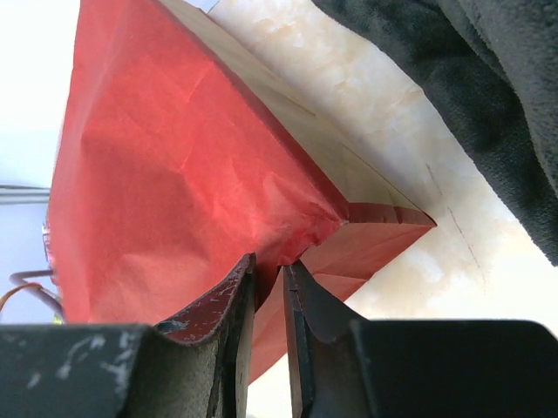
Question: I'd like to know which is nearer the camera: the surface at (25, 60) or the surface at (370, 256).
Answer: the surface at (370, 256)

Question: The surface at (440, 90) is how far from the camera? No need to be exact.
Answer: around 18cm

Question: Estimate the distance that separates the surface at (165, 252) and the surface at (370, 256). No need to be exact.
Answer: around 10cm

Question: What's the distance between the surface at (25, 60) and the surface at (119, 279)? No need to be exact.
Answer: around 39cm

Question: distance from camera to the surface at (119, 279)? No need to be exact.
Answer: around 19cm

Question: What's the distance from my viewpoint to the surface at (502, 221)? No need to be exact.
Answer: around 18cm

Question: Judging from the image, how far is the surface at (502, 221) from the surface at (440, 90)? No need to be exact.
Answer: around 8cm

